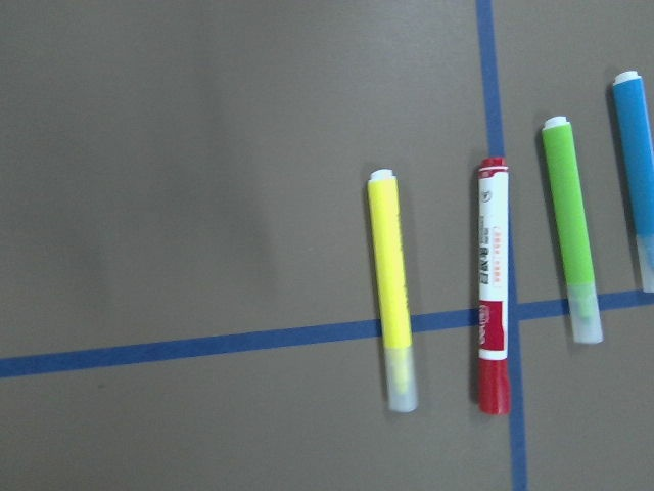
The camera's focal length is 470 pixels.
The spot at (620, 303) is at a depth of 29.6 centimeters.
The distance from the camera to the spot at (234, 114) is 26.4 centimeters.
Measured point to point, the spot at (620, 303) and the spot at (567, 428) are 8.4 centimeters apart.
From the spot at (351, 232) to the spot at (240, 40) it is 12.4 centimeters.
